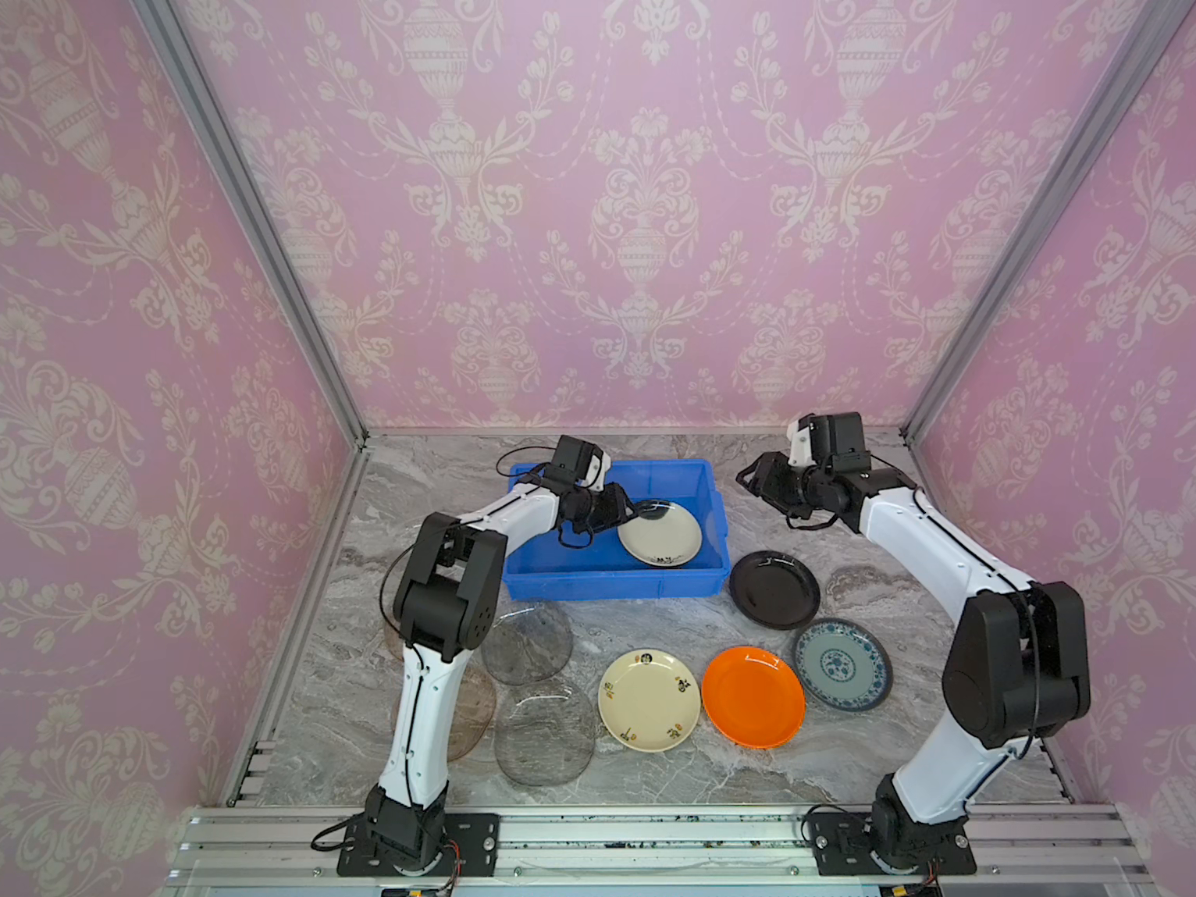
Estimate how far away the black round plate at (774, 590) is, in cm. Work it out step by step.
Opposite edges: (742, 557), (807, 622)
True size ≈ 14.7 cm
Size in pixels = sqrt((807 - 742)^2 + (622 - 557)^2) = 92 px
Focal length ≈ 580 px
Depth = focal length * true size / size in pixels = 580 * 14.7 / 92 = 92.7 cm
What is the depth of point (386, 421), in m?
1.270
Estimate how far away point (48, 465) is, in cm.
58.8
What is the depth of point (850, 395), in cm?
120.7
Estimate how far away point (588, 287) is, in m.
1.010
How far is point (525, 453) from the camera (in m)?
0.945
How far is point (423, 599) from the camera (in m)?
0.602
